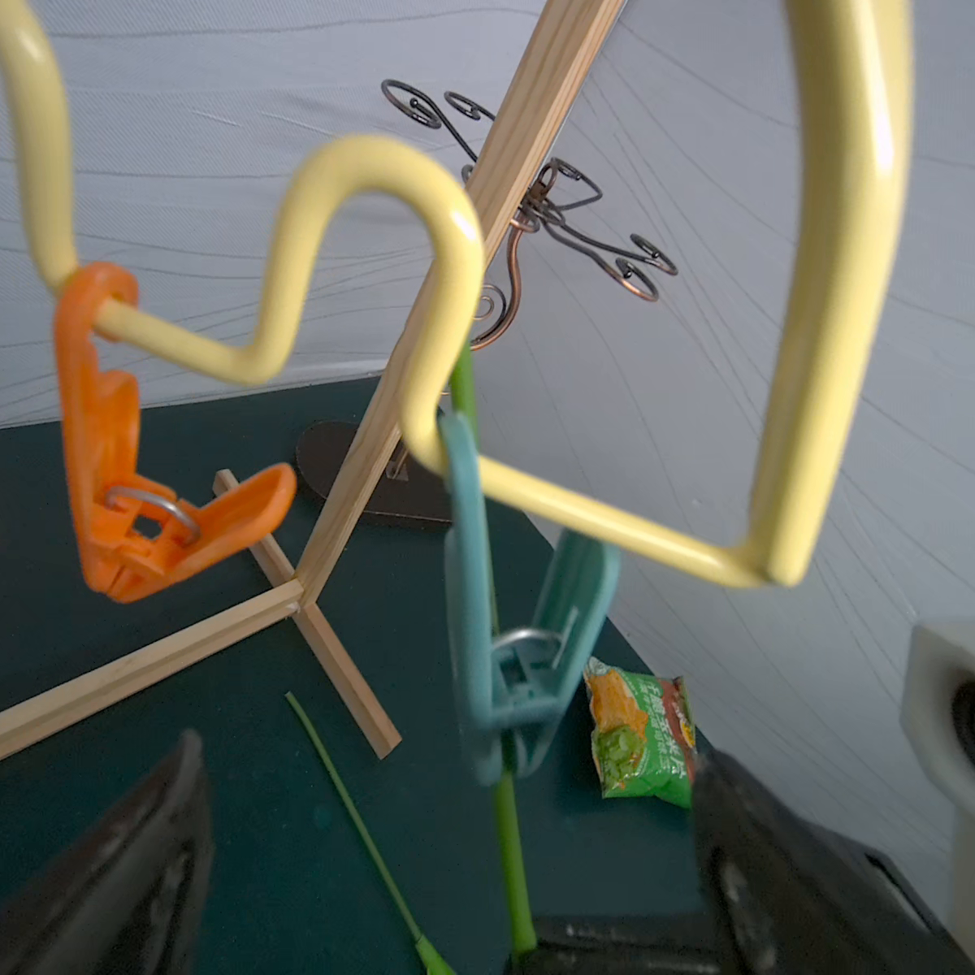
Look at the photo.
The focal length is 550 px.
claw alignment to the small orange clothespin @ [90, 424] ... left by 6.0 centimetres, up by 5.4 centimetres
